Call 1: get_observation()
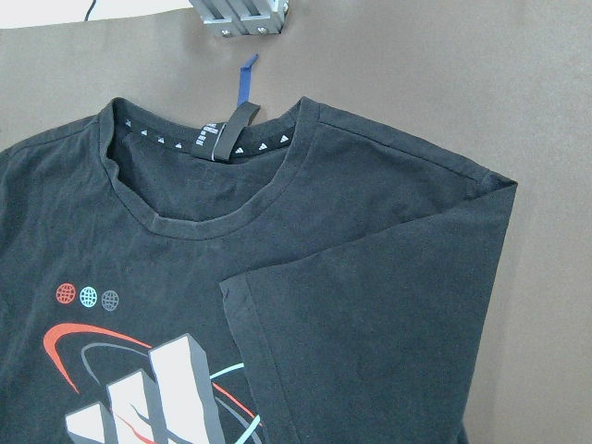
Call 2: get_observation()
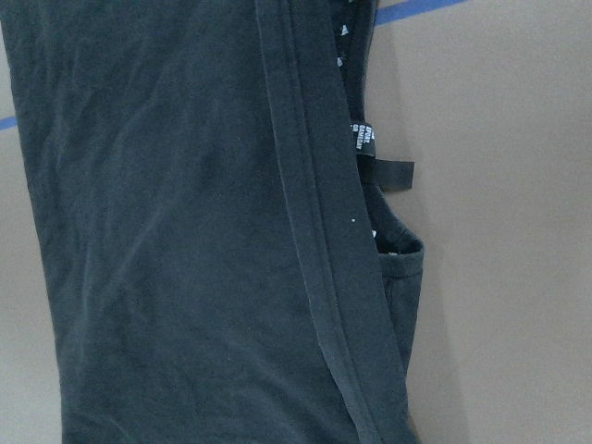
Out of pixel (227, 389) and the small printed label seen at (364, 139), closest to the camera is the small printed label seen at (364, 139).
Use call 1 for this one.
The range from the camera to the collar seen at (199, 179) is 36.1 centimetres.
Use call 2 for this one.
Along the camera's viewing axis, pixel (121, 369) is 36.4 centimetres out.
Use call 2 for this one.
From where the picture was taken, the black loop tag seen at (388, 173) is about 27.2 centimetres away.
